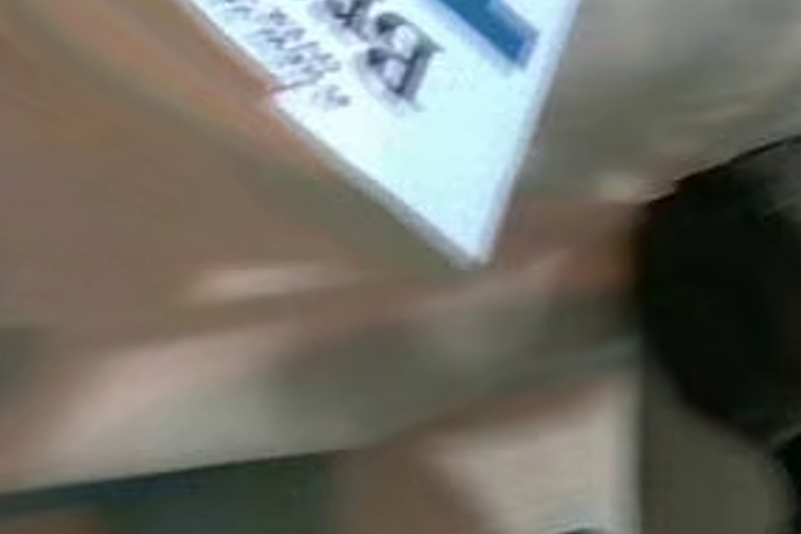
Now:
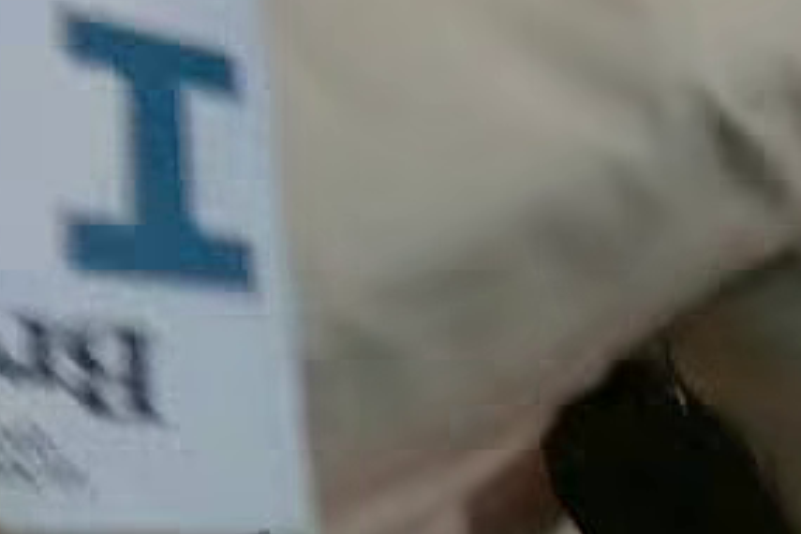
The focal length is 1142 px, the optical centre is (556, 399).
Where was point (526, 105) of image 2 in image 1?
out of view
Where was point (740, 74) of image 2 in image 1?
out of view
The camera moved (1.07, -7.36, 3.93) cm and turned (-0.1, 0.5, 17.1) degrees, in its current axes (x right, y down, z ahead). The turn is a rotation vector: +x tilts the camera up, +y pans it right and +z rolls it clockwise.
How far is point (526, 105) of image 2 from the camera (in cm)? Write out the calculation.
In image 1: out of view, so can't triangulate
Depth by eye ≈ 18.9 cm
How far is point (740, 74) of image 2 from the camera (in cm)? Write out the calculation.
In image 1: out of view, so can't triangulate
Depth by eye ≈ 22.2 cm
